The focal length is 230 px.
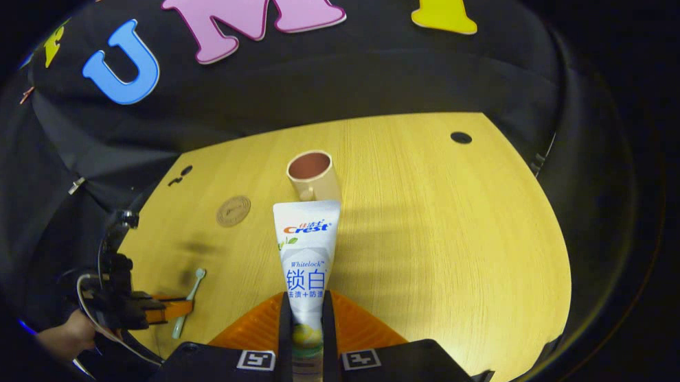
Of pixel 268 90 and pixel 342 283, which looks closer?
pixel 342 283

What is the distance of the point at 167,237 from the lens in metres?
0.43

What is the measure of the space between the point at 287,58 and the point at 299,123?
0.25 metres

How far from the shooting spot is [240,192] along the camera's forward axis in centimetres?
49.7

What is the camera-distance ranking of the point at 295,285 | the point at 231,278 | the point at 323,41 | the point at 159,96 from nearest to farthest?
the point at 295,285 → the point at 231,278 → the point at 323,41 → the point at 159,96

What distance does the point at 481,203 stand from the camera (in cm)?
34.2

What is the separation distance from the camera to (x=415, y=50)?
15.44 inches

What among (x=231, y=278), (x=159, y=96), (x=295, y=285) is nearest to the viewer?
(x=295, y=285)

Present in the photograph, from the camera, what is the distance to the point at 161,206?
532 millimetres

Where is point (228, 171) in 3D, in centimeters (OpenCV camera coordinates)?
(-32.2, -6.8, 58.3)

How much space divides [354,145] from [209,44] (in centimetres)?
45.4

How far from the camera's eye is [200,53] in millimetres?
342

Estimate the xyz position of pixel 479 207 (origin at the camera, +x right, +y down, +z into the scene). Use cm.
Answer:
(25.1, 3.0, 33.7)

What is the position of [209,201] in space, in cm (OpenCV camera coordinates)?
(-33.2, 3.1, 49.4)

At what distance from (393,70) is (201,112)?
1.804 feet

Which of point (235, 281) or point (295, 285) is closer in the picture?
point (295, 285)

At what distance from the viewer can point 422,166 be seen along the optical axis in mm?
437

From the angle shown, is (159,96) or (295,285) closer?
(295,285)

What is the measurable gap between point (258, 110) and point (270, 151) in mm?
143

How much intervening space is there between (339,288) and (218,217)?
1.084 ft

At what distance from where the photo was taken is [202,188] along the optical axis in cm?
54.7

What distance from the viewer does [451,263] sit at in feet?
0.92

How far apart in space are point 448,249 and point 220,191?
53.5cm
